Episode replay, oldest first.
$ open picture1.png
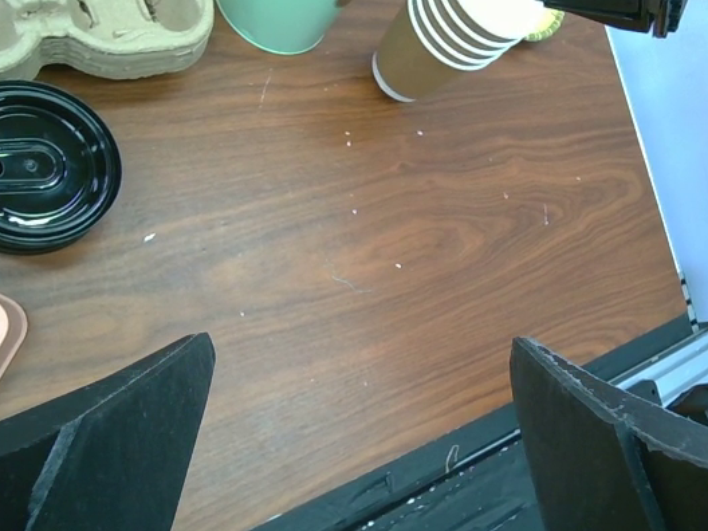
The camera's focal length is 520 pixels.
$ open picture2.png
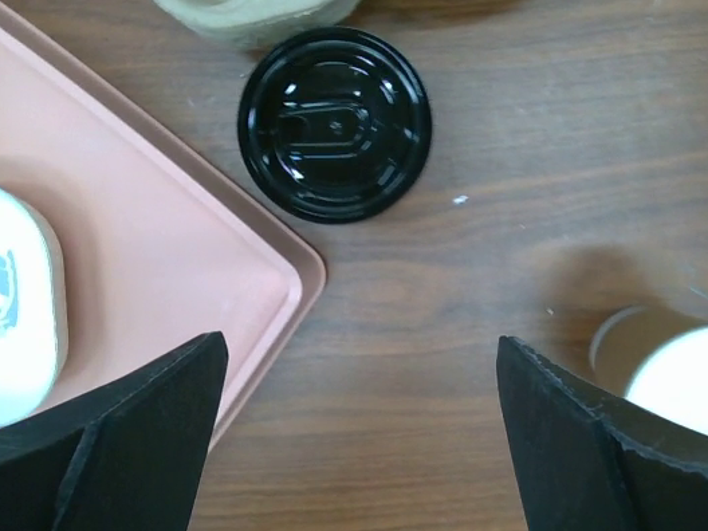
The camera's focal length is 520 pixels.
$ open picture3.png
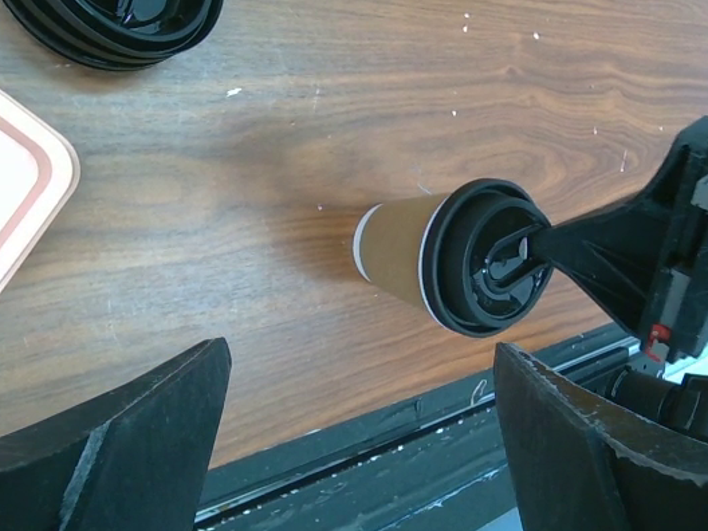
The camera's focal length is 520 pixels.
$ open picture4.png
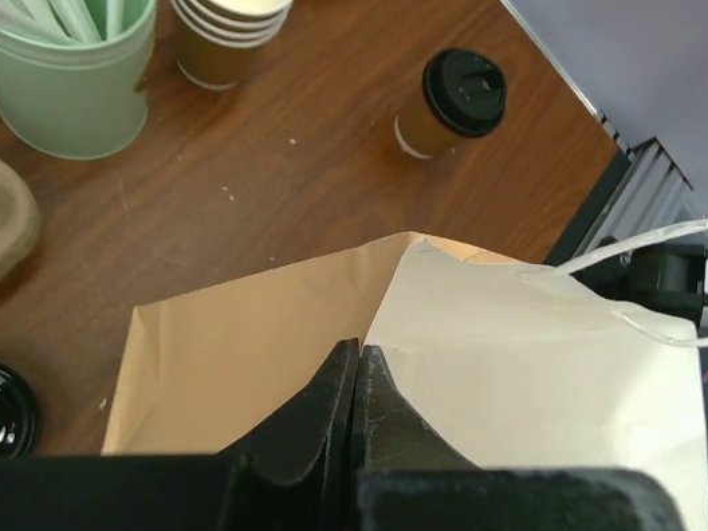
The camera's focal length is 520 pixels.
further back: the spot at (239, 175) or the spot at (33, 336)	the spot at (239, 175)
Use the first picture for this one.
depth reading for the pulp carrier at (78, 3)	364 mm
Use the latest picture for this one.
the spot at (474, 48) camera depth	628 mm
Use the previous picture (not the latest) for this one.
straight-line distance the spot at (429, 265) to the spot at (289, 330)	116 mm
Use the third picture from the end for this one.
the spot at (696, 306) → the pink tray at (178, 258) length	316 mm
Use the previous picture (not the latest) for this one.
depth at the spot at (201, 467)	129 mm
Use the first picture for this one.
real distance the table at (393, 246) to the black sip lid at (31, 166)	287 mm
